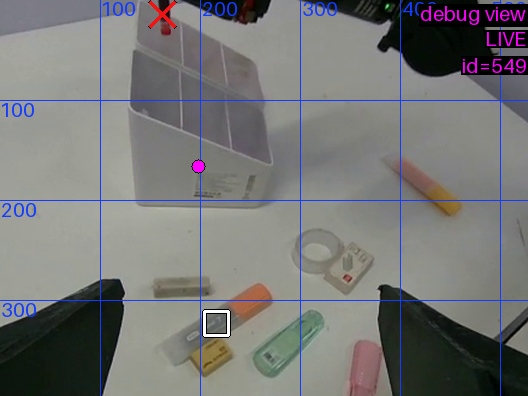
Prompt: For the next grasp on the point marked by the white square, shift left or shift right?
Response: Left!

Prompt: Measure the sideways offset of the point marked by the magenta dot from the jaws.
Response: Approximately 2.6 inches to the left.

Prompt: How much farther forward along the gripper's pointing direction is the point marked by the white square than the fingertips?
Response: 5.5 inches from the fingertips.

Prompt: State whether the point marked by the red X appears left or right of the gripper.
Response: left

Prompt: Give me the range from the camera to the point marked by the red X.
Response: Estimated at 15.6 inches.

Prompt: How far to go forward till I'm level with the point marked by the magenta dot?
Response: Looks like 11.0 inches.

